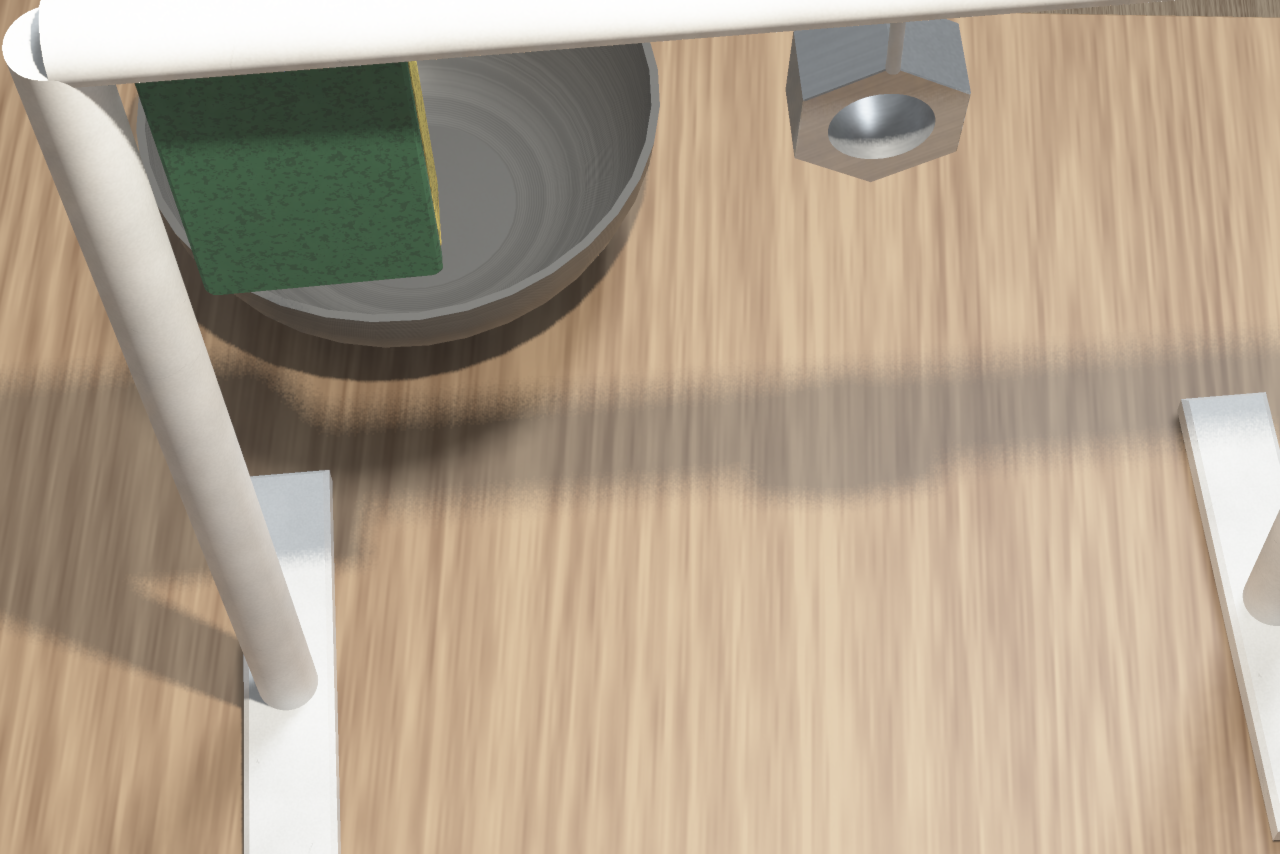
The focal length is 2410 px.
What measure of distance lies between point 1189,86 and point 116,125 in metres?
0.521

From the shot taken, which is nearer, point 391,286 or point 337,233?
point 337,233

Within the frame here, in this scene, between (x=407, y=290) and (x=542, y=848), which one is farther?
(x=407, y=290)

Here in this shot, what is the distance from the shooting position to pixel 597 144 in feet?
2.921

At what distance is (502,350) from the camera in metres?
0.875

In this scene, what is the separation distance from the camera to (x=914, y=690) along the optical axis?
2.645 feet

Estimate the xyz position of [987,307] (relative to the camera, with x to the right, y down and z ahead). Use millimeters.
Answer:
(127, -44, 879)

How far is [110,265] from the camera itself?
562 millimetres

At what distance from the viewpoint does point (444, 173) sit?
35.78 inches

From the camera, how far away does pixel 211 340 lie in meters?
0.879

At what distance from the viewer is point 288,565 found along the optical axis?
32.30 inches

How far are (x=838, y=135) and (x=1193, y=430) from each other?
0.318 metres

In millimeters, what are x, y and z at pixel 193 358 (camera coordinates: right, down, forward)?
(-113, -17, 608)

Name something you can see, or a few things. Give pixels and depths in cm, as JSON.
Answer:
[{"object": "nut", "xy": [882, 120], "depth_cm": 57.2}]

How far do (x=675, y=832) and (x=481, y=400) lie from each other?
17.7 cm

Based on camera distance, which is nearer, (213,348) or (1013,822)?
(1013,822)

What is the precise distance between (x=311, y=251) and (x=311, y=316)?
0.229m

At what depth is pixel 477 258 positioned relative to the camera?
35.03 inches
